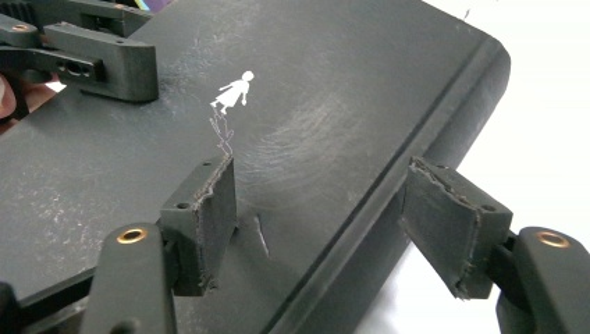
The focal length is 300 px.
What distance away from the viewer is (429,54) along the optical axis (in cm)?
14.1

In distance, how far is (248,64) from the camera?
0.145 m

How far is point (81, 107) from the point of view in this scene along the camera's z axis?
0.141 metres

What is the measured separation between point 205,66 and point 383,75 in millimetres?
84

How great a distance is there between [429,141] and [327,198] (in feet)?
0.136

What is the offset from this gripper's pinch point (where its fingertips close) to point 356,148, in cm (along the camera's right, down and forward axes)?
(1.6, -1.4, 0.9)

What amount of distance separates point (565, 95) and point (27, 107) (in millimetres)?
289

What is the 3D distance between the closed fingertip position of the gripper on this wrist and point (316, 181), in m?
0.004

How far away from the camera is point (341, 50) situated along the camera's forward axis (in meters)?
0.145

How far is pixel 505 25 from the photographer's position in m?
0.215

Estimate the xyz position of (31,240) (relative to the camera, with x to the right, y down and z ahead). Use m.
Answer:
(-0.105, 0.029, 0.119)

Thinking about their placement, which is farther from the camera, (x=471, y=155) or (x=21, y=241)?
(x=471, y=155)

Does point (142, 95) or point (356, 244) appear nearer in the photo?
point (356, 244)

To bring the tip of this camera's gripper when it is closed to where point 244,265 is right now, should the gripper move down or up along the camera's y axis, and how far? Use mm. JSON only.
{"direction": "down", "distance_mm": 27}

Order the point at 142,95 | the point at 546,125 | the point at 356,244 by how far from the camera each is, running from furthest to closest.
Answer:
the point at 546,125 > the point at 142,95 > the point at 356,244

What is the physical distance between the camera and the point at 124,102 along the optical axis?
0.140 m

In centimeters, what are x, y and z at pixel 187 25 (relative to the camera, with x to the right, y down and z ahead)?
(-5.6, -7.4, 15.8)

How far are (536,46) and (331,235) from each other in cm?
19.6

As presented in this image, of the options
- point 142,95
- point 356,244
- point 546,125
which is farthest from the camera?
point 546,125

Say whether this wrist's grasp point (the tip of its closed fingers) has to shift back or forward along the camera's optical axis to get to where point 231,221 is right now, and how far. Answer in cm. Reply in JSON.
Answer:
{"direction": "back", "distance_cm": 2.1}

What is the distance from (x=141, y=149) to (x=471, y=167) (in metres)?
0.157

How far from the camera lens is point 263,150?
0.125 metres

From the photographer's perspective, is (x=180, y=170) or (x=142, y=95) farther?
(x=142, y=95)

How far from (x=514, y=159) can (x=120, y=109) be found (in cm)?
19.1

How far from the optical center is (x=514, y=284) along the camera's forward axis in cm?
5.8

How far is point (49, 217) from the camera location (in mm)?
122

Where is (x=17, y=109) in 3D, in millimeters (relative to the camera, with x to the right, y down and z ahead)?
(-142, -29, 154)
